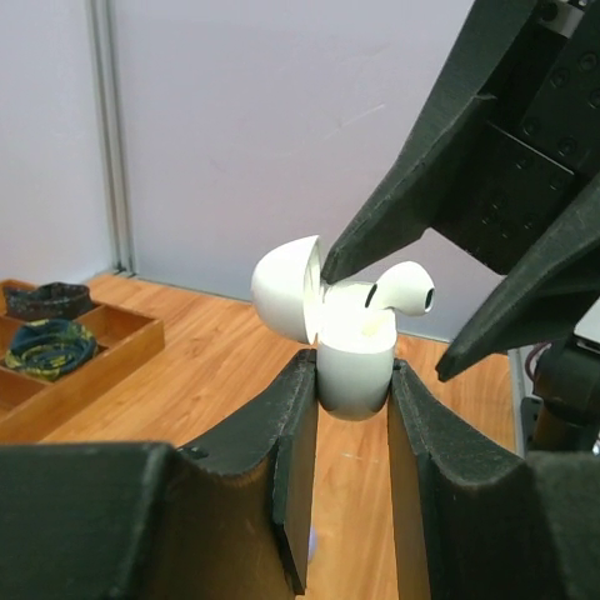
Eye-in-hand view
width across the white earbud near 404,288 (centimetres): 1.6
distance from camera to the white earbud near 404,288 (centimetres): 13.7
